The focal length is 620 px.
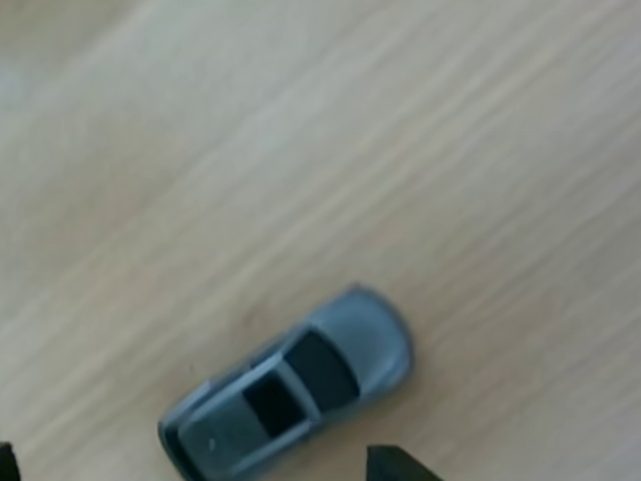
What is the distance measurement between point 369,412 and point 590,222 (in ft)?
0.24

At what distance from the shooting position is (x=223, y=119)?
0.17 metres

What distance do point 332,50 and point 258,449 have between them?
107 millimetres

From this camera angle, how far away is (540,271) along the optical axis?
6.46 inches

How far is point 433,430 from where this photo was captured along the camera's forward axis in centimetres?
15.9

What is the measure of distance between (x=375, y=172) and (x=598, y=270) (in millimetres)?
62

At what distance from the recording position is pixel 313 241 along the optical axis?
168 millimetres

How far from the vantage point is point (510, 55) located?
17.3cm

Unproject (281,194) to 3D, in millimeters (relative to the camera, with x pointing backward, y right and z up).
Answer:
(-170, -11, 12)

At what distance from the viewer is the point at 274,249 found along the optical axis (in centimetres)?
16.8

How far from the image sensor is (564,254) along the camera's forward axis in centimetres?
16.5

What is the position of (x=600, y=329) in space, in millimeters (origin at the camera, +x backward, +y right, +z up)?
(-161, 70, -23)

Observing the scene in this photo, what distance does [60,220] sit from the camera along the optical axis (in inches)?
6.77

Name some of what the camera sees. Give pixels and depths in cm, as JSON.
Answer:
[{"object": "car", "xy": [289, 392], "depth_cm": 14.2}]

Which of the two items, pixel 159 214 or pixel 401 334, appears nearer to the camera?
pixel 401 334

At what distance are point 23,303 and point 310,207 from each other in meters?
0.09
